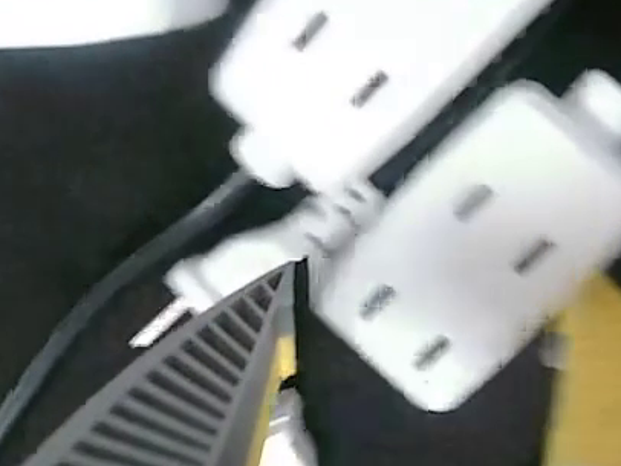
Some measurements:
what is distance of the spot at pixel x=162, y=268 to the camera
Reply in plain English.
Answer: The camera depth at the spot at pixel x=162, y=268 is 0.137 meters.
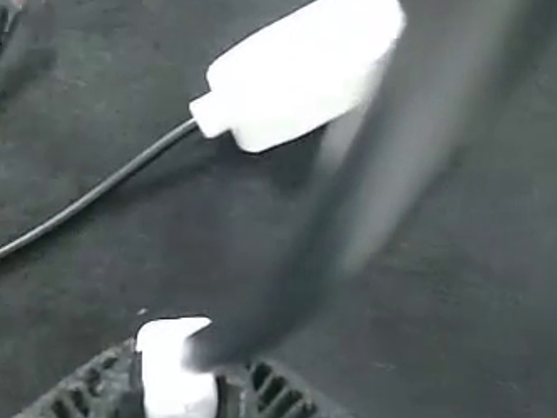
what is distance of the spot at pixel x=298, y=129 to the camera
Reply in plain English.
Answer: The camera depth at the spot at pixel x=298, y=129 is 0.195 meters.
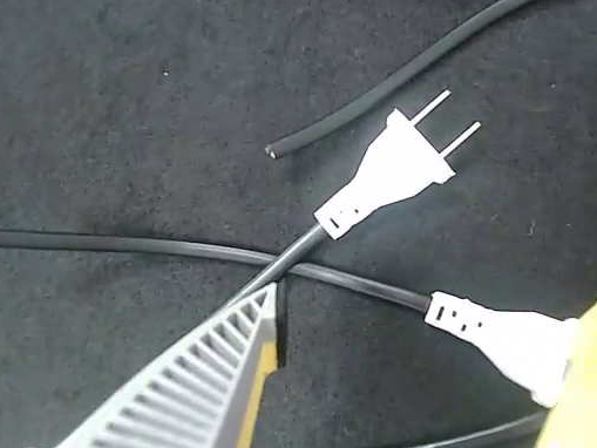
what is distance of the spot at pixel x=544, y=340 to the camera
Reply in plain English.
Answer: The camera depth at the spot at pixel x=544, y=340 is 0.140 meters.
